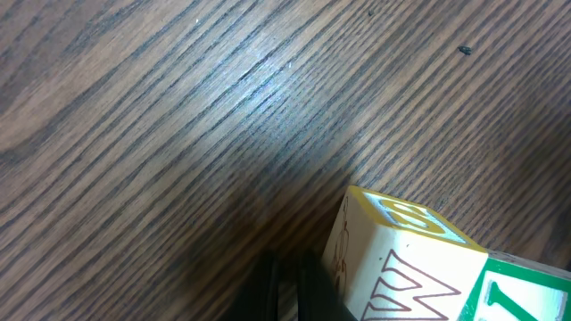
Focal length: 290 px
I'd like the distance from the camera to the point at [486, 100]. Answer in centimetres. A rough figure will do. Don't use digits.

Ten centimetres

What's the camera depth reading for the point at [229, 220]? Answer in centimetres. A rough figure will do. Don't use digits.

Ten centimetres

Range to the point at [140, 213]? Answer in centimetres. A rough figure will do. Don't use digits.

Ten centimetres

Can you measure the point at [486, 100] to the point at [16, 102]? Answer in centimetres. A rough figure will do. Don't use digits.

Sixteen centimetres

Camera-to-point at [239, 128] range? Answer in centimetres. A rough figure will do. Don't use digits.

Ten centimetres

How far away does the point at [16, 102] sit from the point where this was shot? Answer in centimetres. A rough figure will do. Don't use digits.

Nine centimetres

